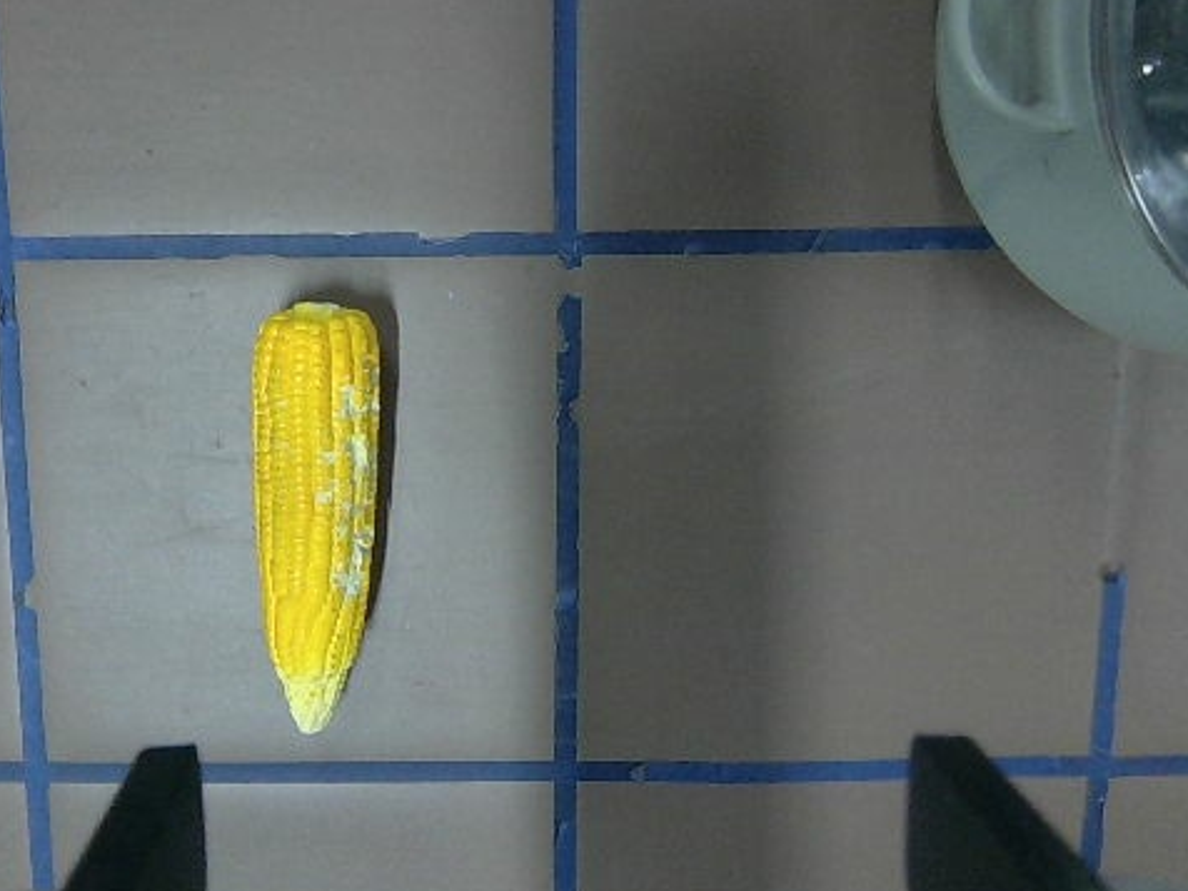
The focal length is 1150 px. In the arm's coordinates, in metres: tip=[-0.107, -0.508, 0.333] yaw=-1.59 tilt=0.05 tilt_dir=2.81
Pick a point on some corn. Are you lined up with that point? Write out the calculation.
Corn: at (318, 360)
Where the gripper would land: (497, 366)
Error right in the image ~ -0.071 m
Error up in the image ~ 0.011 m
Image right, in the arm's axes = (cos(yaw), sin(yaw)) = (cos(-1.59), sin(-1.59)) = (-0.019, -1.000)
Image up, in the arm's axes = (-sin(yaw), cos(yaw)) = (1.000, -0.019)
Move = error right * image right + error up * image up = -0.071 * (-0.019, -1.000) + 0.011 * (1.000, -0.019) = (0.012, 0.071) m
Goal = tip + move = (-0.107, -0.508) + (0.012, 0.071) = (-0.095, -0.437) m
Length of the move = sqrt(0.012**2 + 0.071**2) = 0.072 m
Lined up (within 0.02 m)? 0.072 >= 0.02, so no
